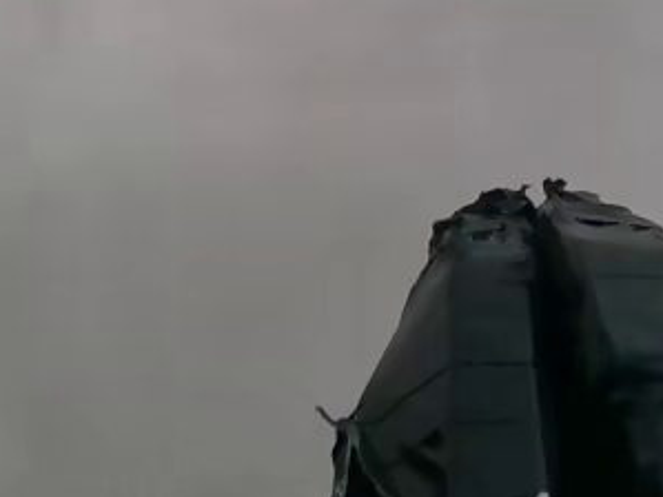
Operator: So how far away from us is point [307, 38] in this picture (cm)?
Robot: It's roughly 11 centimetres from the lens.
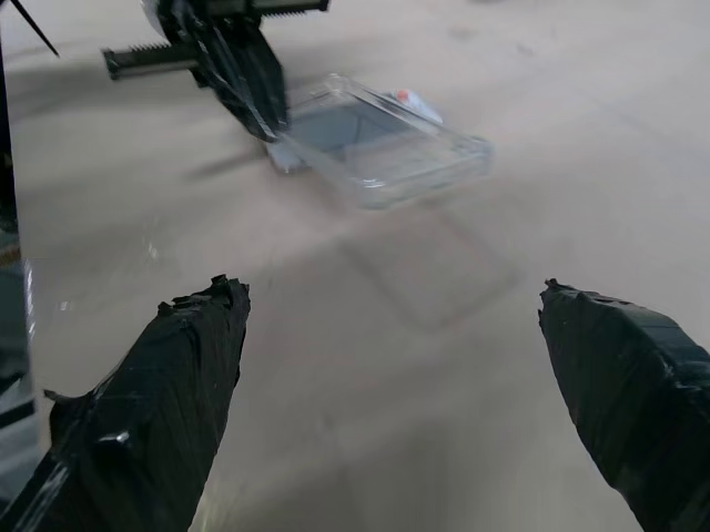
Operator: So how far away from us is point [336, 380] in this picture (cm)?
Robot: It's roughly 17 centimetres from the lens.
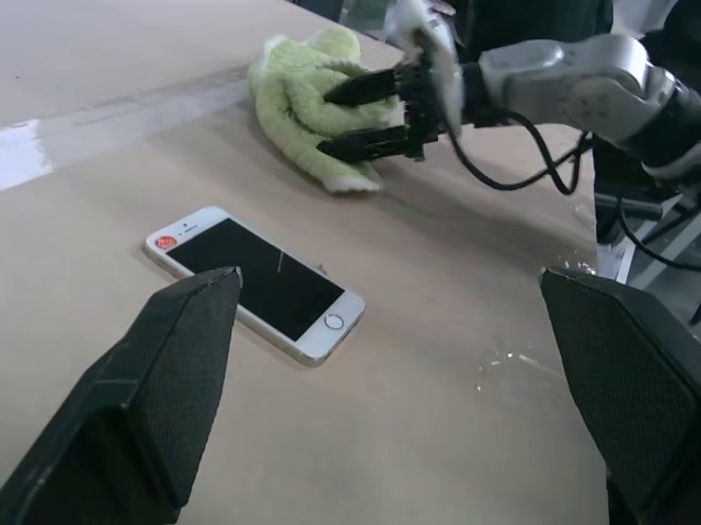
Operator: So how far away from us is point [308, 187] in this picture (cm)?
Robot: It's roughly 32 centimetres from the lens.
